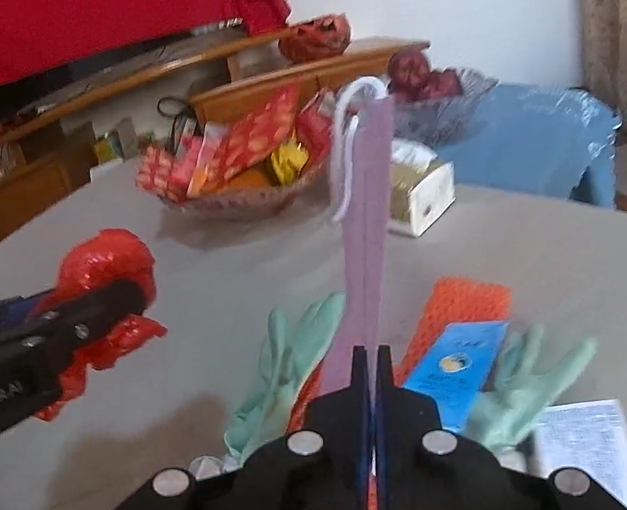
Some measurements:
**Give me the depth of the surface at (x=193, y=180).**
19.6 inches.

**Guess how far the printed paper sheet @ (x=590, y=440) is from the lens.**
6.9 inches.

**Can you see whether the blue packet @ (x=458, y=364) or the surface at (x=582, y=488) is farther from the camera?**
The blue packet @ (x=458, y=364).

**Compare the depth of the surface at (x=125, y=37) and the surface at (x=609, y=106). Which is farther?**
The surface at (x=609, y=106).

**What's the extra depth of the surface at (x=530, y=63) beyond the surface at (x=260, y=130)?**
55.6 inches.

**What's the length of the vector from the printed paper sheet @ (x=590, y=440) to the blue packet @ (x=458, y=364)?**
3.7 inches.

